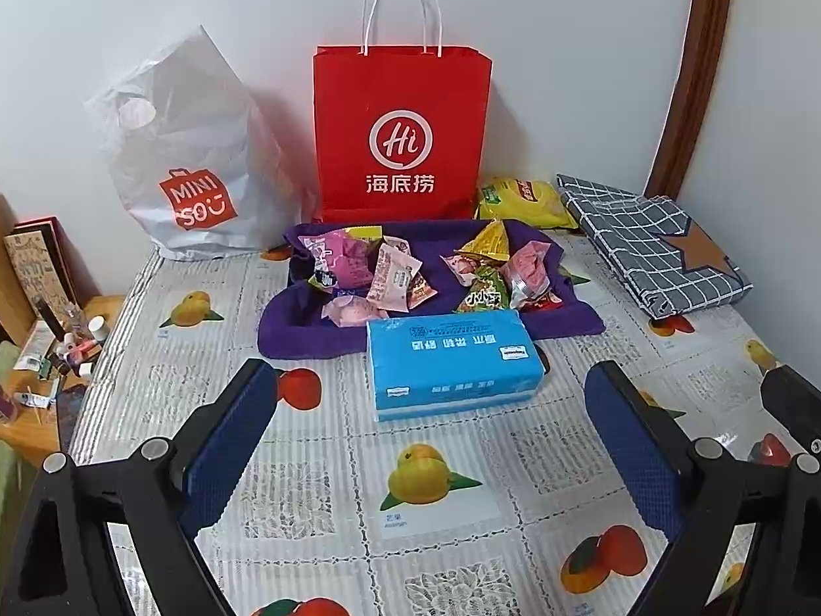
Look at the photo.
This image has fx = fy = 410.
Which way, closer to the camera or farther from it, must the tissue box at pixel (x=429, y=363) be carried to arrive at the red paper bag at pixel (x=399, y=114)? Farther.
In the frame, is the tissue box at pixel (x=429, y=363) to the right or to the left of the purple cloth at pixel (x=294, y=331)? Right.
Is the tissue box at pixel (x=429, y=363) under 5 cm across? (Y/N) N.
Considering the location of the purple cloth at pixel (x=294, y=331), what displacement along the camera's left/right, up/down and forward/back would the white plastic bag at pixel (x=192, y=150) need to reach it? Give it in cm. Right: 14.4 cm, down: 20.1 cm, back: 1.9 cm.
